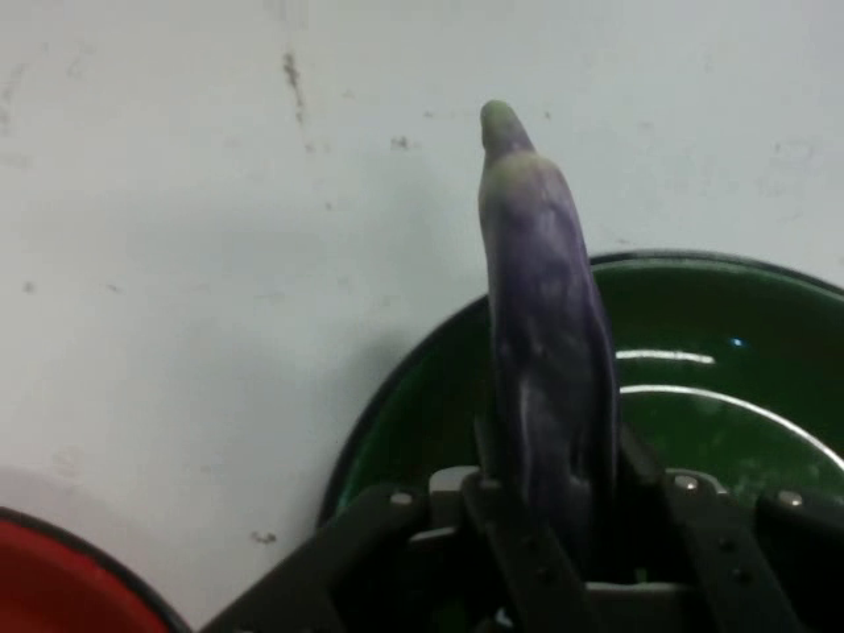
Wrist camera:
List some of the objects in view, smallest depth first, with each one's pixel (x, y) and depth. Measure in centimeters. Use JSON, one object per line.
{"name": "red plate", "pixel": [53, 580], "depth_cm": 21.3}
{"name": "green plate", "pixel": [731, 367], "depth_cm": 26.5}

